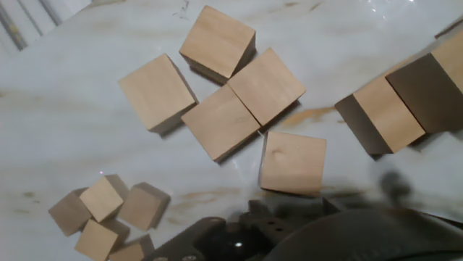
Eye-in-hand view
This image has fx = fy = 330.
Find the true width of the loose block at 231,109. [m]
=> 0.048 meters
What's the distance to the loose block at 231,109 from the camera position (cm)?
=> 27.8 centimeters
